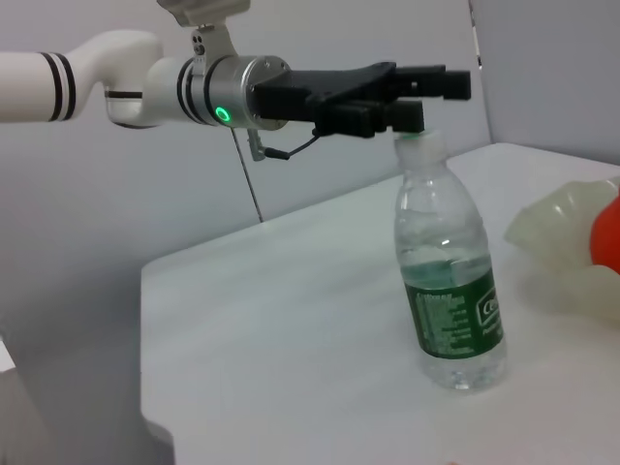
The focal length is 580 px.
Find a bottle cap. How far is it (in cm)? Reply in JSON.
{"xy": [422, 149], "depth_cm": 36.8}
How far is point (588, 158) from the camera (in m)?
0.791
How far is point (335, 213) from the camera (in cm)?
84.3
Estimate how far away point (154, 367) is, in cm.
55.1
